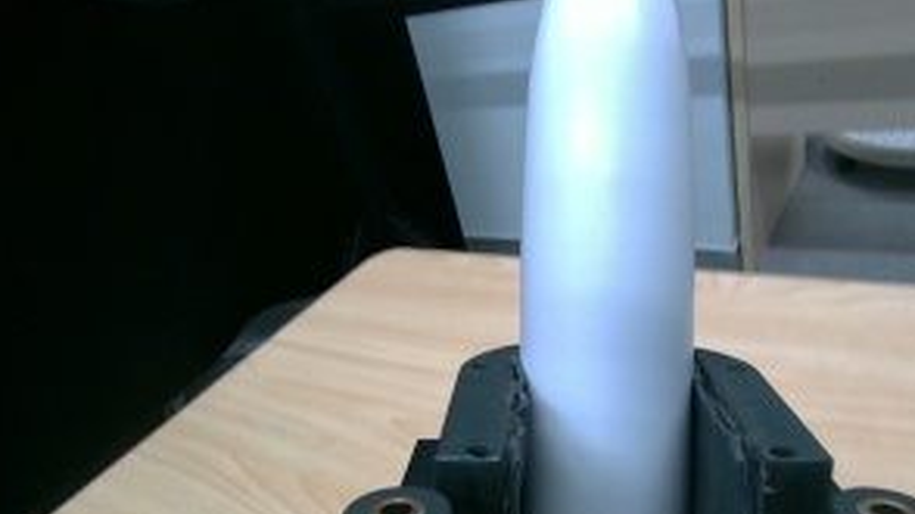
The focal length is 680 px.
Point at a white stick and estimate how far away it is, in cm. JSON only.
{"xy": [608, 191], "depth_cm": 8.5}
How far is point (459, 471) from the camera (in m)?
0.072
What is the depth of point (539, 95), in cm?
9.0
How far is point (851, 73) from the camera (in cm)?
126.9
